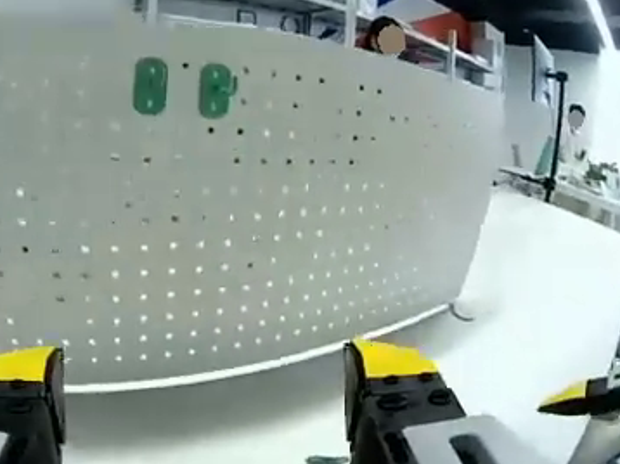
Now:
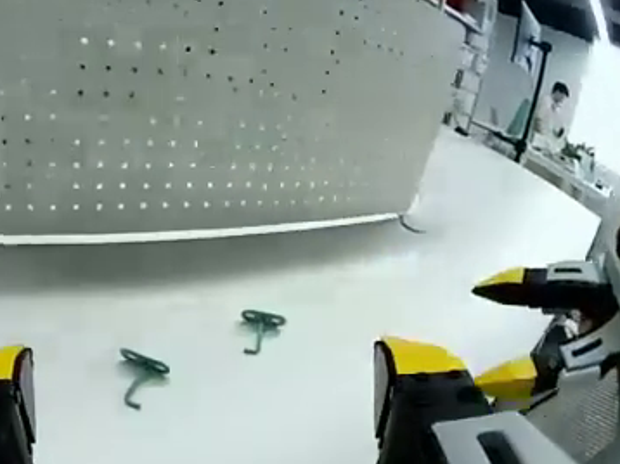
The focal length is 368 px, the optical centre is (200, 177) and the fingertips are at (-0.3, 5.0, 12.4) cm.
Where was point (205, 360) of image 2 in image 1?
out of view
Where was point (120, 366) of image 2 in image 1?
out of view
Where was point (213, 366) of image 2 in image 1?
out of view
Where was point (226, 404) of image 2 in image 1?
out of view
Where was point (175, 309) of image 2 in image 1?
[236, 460]
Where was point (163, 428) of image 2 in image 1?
out of view
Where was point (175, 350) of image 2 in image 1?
out of view
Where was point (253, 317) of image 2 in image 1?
[318, 461]
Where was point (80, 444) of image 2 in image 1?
out of view
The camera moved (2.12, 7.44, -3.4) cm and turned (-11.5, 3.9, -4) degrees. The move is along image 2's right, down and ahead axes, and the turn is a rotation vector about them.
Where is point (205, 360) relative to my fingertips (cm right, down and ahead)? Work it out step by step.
In image 1: out of view, so can't triangulate
Depth ≈ 29.3 cm
Right of the camera ≈ 0.4 cm
Down from the camera ≈ 16.1 cm
Offset = (right, down, depth) − fingertips = (0.4, 16.1, 29.3) − (-0.3, 5.0, 12.4) = (0.7, 11.1, 16.9) cm
Between the fingers? no
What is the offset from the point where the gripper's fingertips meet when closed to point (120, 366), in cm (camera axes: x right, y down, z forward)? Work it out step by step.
In image 1: out of view, so can't triangulate
Depth ≈ 27.3 cm
Right of the camera ≈ -6.7 cm
Down from the camera ≈ 15.8 cm
Offset = (right, down, depth) − fingertips = (-6.7, 15.8, 27.3) − (-0.3, 5.0, 12.4) = (-6.4, 10.8, 14.9) cm
Between the fingers? no
